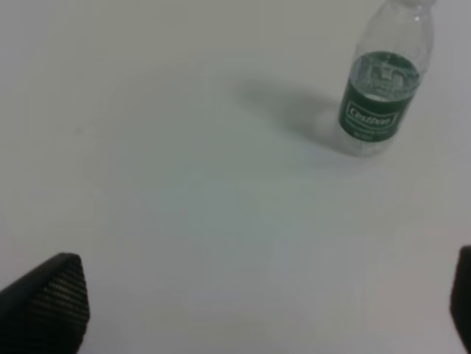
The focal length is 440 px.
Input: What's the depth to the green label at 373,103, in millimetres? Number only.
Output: 370
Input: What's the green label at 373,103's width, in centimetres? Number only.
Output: 5.3
